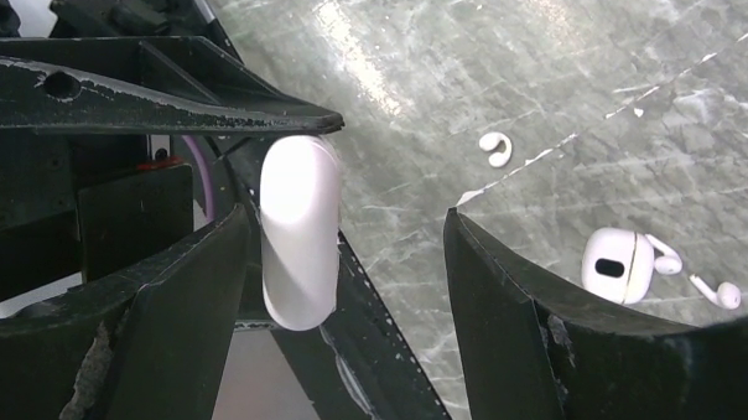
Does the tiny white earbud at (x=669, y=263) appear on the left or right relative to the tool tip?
Right
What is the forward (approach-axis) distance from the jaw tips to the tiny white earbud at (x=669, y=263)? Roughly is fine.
0.08 m
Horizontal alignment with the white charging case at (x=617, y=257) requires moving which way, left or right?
Right
